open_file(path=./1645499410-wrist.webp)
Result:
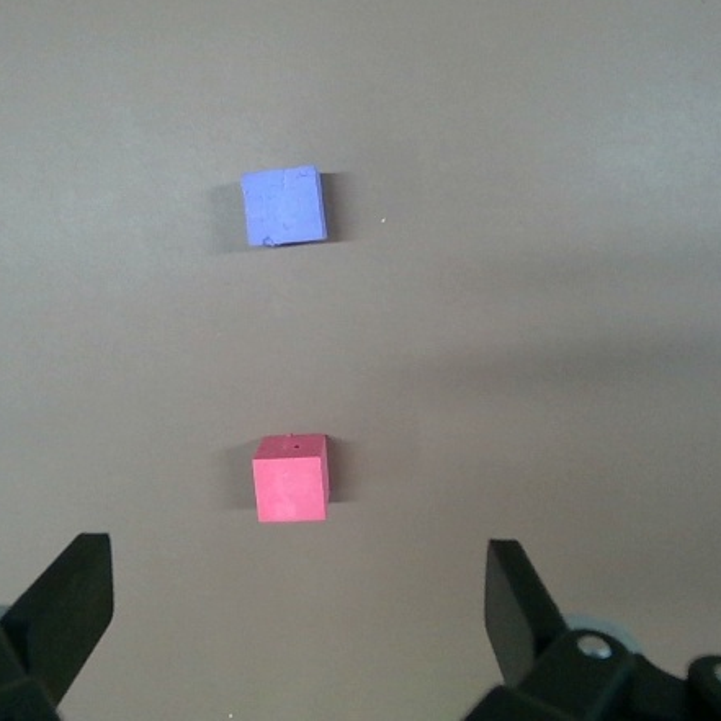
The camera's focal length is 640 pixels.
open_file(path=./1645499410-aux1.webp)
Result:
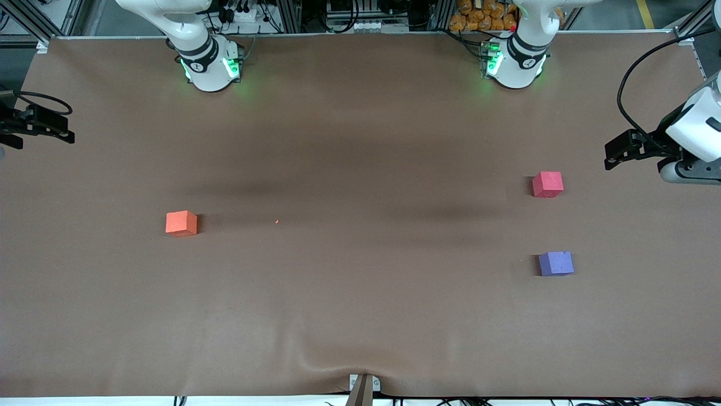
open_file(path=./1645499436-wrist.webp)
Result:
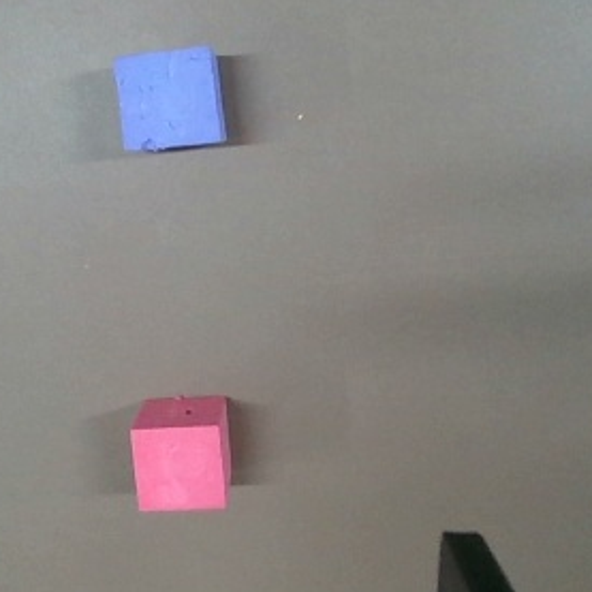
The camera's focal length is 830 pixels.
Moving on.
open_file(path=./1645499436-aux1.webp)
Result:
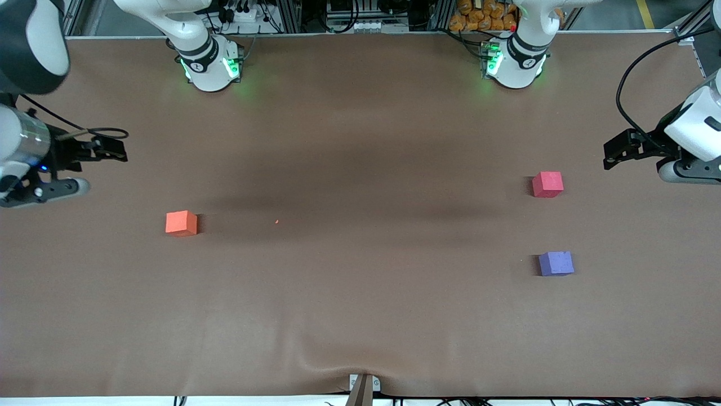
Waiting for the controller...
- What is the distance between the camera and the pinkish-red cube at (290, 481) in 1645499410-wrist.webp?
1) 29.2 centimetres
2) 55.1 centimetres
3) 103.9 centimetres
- 2
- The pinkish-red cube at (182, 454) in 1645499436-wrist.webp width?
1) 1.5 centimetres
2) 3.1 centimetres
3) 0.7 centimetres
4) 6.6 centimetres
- 4
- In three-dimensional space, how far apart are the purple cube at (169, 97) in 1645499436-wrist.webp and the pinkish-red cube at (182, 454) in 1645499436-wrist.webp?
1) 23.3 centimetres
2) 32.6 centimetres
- 1
